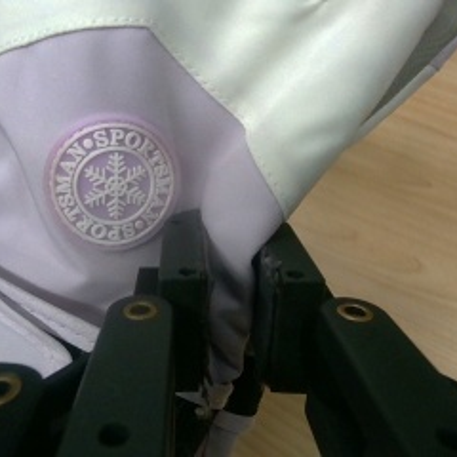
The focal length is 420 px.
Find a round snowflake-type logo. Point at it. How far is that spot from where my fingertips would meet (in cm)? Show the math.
Where the fingertips would meet: at (214, 252), depth ≈ 11.2 cm
Round snowflake-type logo: at (111, 170), depth ≈ 8.0 cm
Ahead = object depth - fingertip depth = 8.0 - 11.2 = -3.2 cm
Right of the fingertips ≈ -2.2 cm
Down from the fingertips ≈ -1.8 cm
Distance = sqrt(ahead^2 + right^2 + down^2) = sqrt((-3.2)^2 + (-2.2)^2 + (-1.8)^2) = 4.3 cm
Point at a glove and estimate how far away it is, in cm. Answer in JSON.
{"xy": [158, 109], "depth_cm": 7.9}
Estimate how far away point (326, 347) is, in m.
0.070
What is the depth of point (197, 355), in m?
0.076
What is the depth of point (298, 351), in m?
0.079
